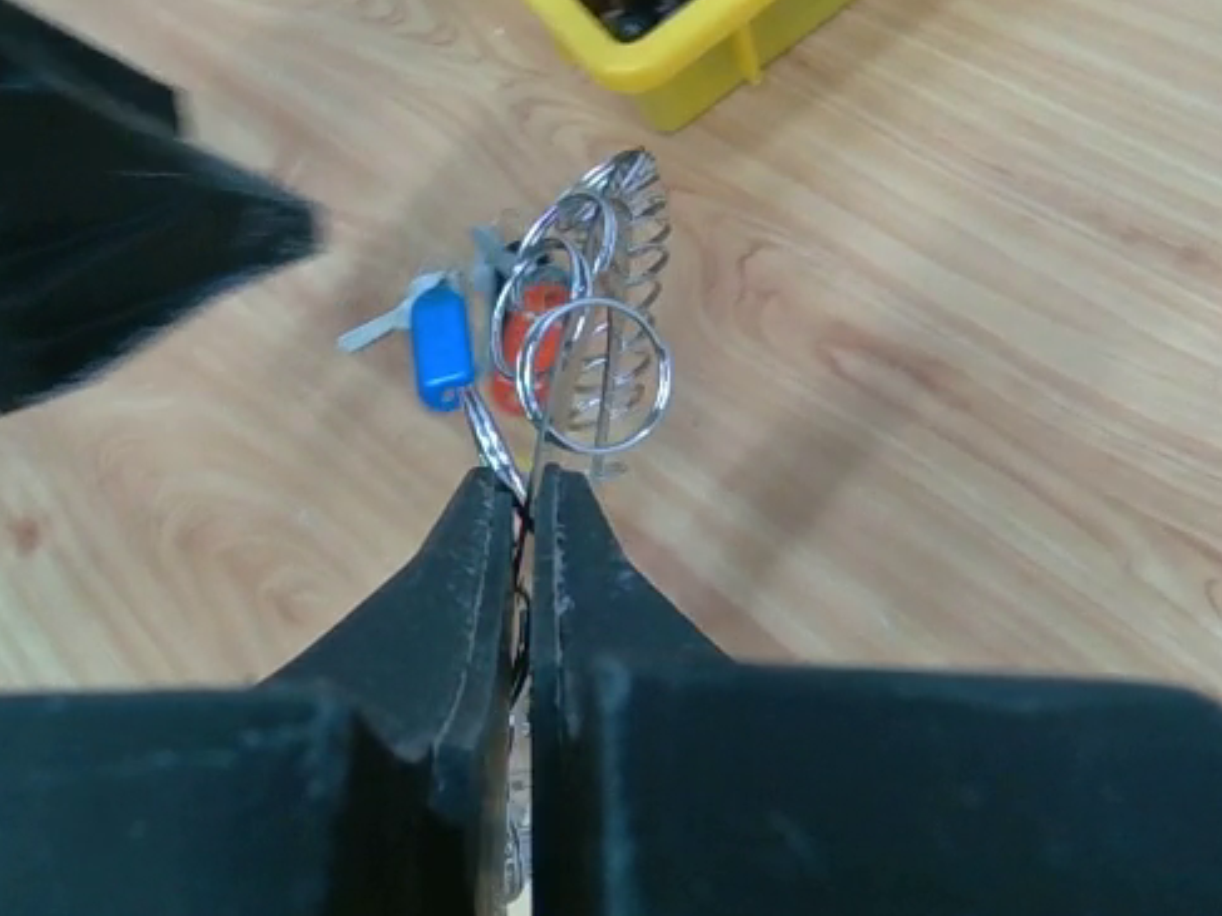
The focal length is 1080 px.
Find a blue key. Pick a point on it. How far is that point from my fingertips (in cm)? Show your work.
Where the fingertips would meet: at (480, 496), depth ≈ 14.9 cm
Blue key: at (442, 345), depth ≈ 39.3 cm
Forward = object depth − fingertip depth = 39.3 − 14.9 = 24.4 cm
Right of the fingertips ≈ -2.3 cm
Down from the fingertips ≈ -2.5 cm
Total distance = √(forward² + right² + down²) = √(24.4² + (-2.3)² + (-2.5)²) = 24.6 cm
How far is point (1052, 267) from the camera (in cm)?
33.8
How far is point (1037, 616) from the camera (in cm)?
30.3
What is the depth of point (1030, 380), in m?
0.327
